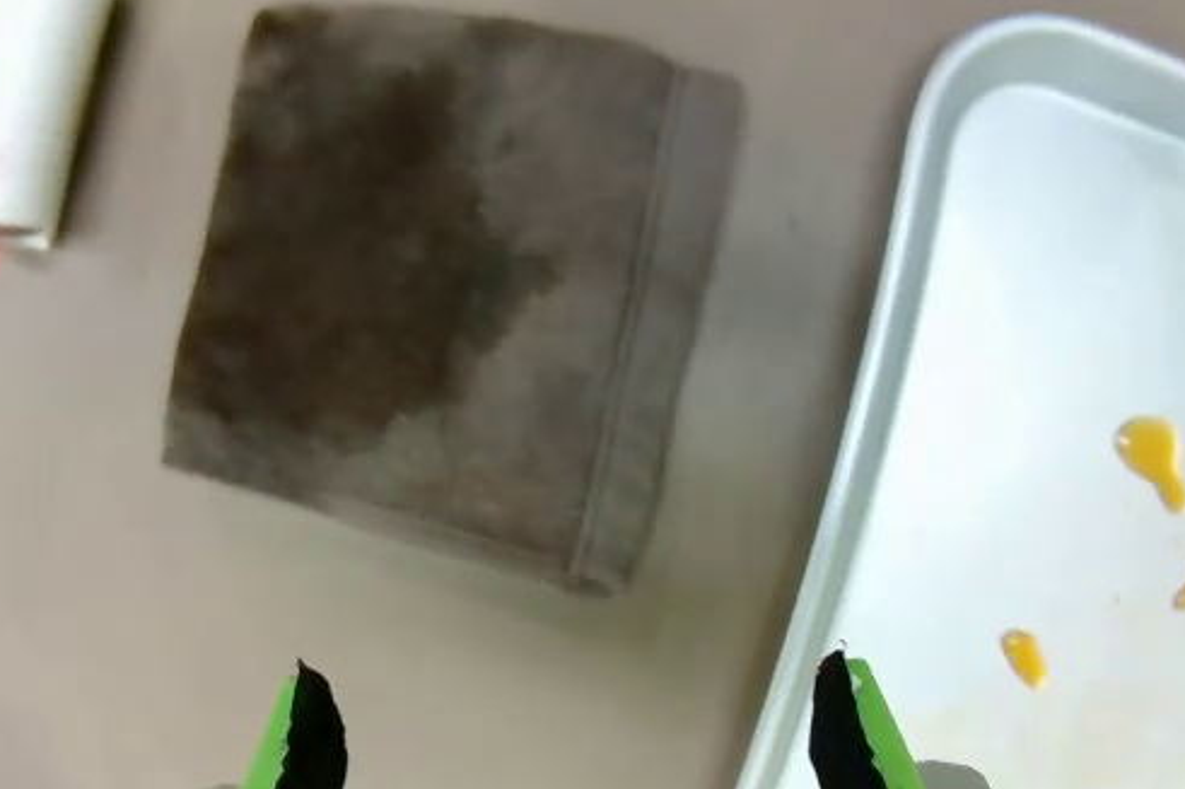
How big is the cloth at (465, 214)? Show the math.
Real size ≈ 16.4 cm
Endpoints: (396, 528), (510, 17)
Apparent size = sqrt((510 - 396)^2 + (528 - 17)^2) = 524 px
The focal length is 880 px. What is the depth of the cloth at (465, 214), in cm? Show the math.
Depth = focal length * real size / apparent size = 880 * 16.4 / 524 = 27.5 cm
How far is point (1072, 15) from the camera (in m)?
0.228
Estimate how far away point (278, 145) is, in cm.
27.2
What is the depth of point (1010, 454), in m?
0.245
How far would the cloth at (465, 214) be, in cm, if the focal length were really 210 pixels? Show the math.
Depth = focal length * real size / apparent size = 210 * 16.4 / 524 = 6.6 cm
